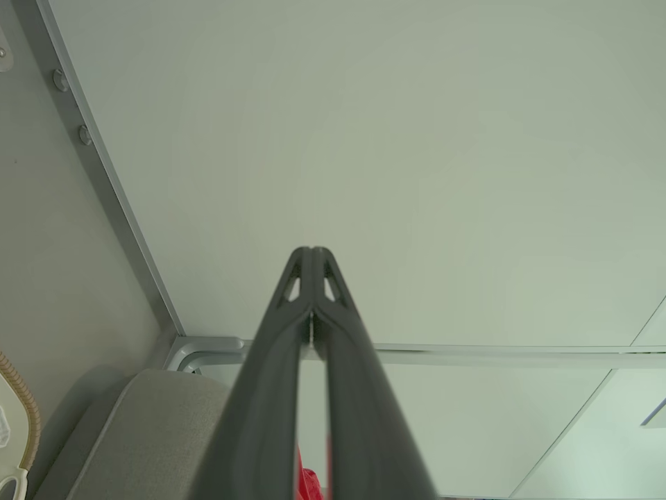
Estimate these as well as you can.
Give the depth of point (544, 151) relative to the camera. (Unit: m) It's about 0.548 meters away.
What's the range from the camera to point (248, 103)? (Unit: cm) About 52.0 centimeters from the camera.
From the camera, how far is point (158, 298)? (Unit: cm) The camera is 87.5 centimeters from point (158, 298).
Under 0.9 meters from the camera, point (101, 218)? Yes.
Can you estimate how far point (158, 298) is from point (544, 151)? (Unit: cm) I get 91.6 centimeters.
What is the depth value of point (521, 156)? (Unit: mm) Around 554 millimeters.
